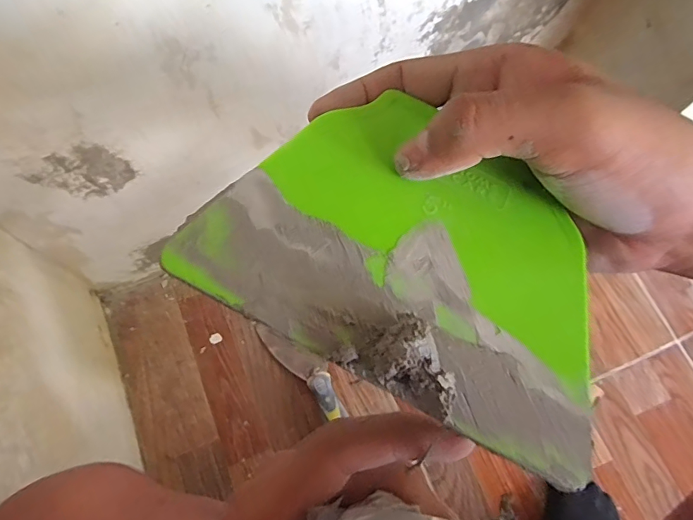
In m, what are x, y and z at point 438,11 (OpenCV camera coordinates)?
(0.077, -0.211, 0.391)

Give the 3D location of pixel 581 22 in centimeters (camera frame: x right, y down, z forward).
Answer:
(23.8, -24.2, 47.6)

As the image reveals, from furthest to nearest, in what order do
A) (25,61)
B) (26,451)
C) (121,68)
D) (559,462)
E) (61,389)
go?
(61,389) > (26,451) > (121,68) > (25,61) > (559,462)

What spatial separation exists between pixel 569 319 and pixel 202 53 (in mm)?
305

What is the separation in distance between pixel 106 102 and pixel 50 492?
0.261 m

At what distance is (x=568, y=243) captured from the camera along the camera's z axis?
16.1 centimetres

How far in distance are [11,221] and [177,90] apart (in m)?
0.215

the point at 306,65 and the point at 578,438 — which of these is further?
the point at 306,65

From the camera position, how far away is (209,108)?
38.6 centimetres

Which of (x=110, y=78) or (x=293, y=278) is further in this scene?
(x=110, y=78)

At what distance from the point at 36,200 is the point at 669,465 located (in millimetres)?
789

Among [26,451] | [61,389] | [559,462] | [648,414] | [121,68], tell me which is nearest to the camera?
[559,462]

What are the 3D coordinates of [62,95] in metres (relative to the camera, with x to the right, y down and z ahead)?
(-0.201, -0.116, 0.317)

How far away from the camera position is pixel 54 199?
1.369 feet

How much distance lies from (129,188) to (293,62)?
206 millimetres

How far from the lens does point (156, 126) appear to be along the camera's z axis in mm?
381

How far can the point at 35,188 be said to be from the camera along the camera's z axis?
39.2 cm

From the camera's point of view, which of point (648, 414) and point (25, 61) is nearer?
point (25, 61)

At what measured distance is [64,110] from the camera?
0.329m

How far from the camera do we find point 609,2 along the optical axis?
17.43 inches

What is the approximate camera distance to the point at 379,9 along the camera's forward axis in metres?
0.360

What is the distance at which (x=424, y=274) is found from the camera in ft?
0.469

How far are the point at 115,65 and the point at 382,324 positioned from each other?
0.950ft
